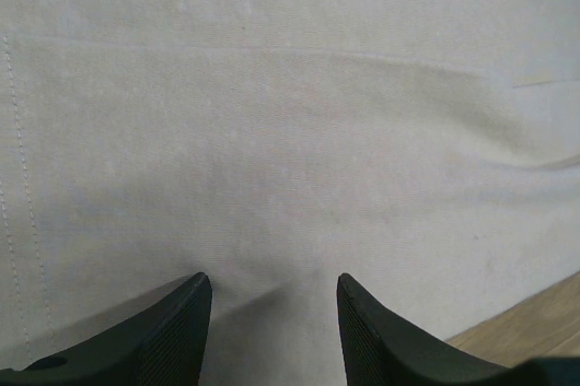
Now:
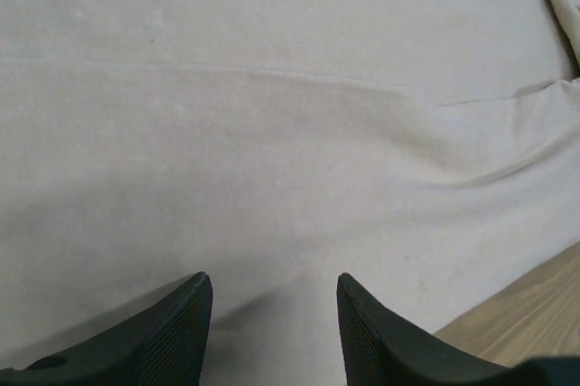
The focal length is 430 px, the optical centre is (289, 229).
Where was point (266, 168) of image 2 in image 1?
[343, 147]
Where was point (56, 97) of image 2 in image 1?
[162, 80]
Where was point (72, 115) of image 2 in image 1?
[175, 96]
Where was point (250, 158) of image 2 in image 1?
[328, 136]
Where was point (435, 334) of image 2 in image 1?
[501, 314]
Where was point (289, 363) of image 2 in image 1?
hidden
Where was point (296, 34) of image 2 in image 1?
[373, 18]
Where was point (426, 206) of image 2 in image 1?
[496, 187]
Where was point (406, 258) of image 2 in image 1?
[475, 238]
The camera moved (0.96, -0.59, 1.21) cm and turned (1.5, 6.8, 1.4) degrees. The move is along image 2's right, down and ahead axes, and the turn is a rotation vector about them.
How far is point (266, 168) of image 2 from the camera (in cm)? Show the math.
Same point in image 1: (343, 147)
Lens distortion: small
Without the rotation = (343, 147) rotated by (-1.5, -6.8, -1.4) degrees = (290, 159)
Shift in x = 290 - 266 = 24 px
Pixels from centre = 290 - 289 = 1 px
Depth = (focal length · move right - pixels from centre · move ahead) / shift = (430 · 0.96 - 1 · 1.21) / 24 = (412.8 - 1.21) / 24 = 411.59 / 24 = 17.1 cm
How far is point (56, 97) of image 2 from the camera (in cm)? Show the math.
Same point in image 1: (162, 80)
Lens distortion: small
Without the rotation = (162, 80) rotated by (-1.5, -6.8, -1.4) degrees = (102, 90)
Shift in x = 102 - 56 = 46 px
Pixels from centre = 102 - 289 = -187 px
Depth = (focal length · move right - pixels from centre · move ahead) / shift = (430 · 0.96 - (-187) · 1.21) / 46 = (412.8 - (-226.27)) / 46 = 639.07 / 46 = 13.9 cm
